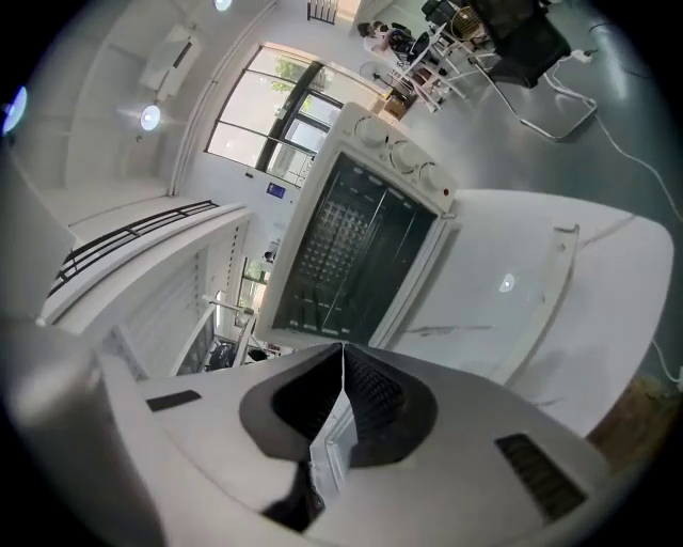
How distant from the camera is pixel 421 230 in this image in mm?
315

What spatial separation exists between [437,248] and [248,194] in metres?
4.763

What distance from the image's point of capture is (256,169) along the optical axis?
3.527m

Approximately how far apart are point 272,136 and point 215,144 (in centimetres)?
165.4

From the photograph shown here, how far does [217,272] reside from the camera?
353.0cm

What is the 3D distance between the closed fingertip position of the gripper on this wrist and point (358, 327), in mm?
274

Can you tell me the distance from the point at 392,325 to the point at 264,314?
0.245 metres

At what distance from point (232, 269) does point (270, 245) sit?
5.470 ft

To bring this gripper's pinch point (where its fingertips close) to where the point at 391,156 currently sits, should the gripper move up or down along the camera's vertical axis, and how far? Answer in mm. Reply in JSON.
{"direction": "up", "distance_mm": 227}

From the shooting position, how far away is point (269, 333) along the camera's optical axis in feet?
0.894

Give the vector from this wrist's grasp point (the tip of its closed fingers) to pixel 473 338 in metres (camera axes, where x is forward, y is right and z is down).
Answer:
(0.077, 0.190, 0.047)

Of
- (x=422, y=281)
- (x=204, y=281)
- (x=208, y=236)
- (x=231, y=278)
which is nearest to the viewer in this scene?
(x=422, y=281)

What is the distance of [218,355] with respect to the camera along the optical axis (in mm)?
1080

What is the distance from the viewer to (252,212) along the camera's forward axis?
12.806 ft

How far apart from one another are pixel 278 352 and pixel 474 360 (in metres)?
2.012

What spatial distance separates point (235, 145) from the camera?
3.150 meters

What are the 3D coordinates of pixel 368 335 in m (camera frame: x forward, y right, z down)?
(0.357, 0.056, 0.159)

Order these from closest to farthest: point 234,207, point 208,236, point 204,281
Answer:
point 208,236
point 204,281
point 234,207

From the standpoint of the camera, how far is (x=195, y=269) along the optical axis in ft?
8.072

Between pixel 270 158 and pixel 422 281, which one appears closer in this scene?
pixel 422 281

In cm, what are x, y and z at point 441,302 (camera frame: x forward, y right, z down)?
(25.6, 16.9, 6.2)

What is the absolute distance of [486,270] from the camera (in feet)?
0.651

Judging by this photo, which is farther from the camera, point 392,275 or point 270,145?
point 270,145

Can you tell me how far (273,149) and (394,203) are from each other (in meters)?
4.683

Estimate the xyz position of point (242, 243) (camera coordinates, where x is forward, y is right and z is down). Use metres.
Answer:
(4.197, -2.946, -0.712)

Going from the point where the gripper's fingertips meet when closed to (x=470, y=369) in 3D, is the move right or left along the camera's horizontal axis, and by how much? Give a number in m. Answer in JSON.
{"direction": "right", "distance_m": 0.181}
